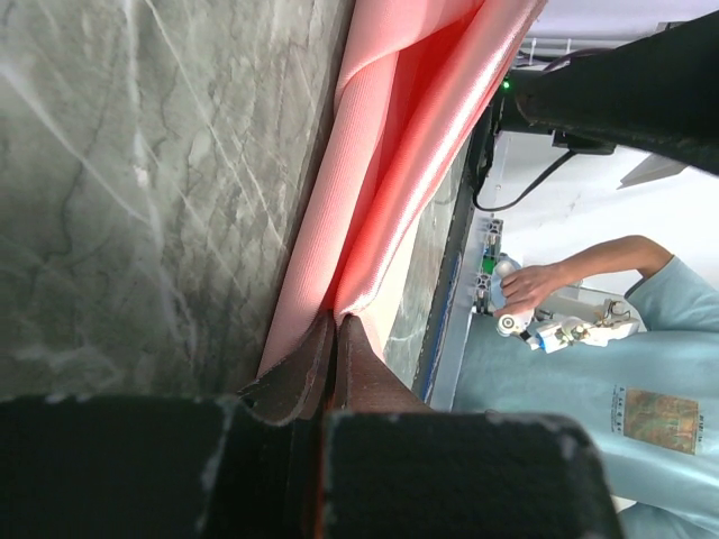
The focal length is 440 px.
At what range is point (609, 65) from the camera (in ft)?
0.459

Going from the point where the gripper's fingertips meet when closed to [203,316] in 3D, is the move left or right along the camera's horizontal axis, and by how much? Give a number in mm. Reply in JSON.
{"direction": "left", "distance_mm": 27}

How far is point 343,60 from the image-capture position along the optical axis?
0.130 metres

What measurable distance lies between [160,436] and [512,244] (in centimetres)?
193.0

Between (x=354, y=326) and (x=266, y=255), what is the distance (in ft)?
0.107

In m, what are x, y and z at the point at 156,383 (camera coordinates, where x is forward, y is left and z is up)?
(0.085, 0.039, -0.022)

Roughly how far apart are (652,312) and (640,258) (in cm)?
10.6

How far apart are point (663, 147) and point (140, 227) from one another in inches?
5.62

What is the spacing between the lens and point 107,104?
2.52 inches

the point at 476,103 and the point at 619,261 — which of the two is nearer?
the point at 476,103

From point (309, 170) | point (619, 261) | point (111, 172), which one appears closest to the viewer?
point (111, 172)

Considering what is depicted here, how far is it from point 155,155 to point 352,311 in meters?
0.081

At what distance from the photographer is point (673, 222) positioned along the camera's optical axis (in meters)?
1.404

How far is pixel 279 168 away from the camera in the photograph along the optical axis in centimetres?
11.2

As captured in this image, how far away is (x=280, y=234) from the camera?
0.389ft

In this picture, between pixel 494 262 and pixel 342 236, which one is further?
pixel 494 262

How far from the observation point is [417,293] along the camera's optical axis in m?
0.316

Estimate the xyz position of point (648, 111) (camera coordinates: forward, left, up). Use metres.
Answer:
(0.130, -0.087, 0.048)

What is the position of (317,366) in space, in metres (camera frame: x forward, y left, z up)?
(0.096, 0.009, -0.021)

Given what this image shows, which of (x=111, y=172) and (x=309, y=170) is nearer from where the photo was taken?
(x=111, y=172)

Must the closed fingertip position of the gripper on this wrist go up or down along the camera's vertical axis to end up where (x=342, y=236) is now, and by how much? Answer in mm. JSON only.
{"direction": "up", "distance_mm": 28}

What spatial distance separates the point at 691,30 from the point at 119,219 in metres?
0.174

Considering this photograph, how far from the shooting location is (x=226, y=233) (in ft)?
0.316

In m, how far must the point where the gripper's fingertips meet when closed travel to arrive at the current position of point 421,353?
0.247

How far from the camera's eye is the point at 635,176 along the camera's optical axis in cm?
96.6

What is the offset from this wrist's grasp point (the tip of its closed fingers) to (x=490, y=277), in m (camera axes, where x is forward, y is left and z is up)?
(0.747, -0.276, 0.006)

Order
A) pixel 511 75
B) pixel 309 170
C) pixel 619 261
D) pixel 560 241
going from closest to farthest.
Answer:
pixel 309 170 < pixel 511 75 < pixel 619 261 < pixel 560 241
